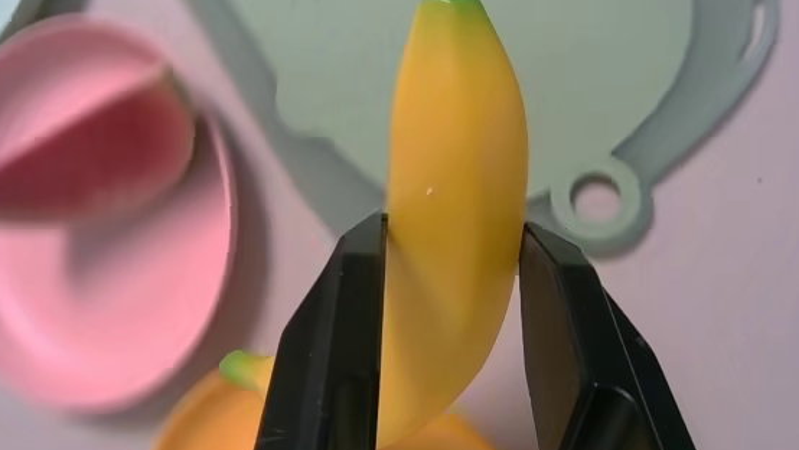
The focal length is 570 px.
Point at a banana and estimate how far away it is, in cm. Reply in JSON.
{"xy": [450, 222], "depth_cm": 11.7}
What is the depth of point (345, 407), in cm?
7.8
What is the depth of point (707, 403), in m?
0.214
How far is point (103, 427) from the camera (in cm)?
31.9
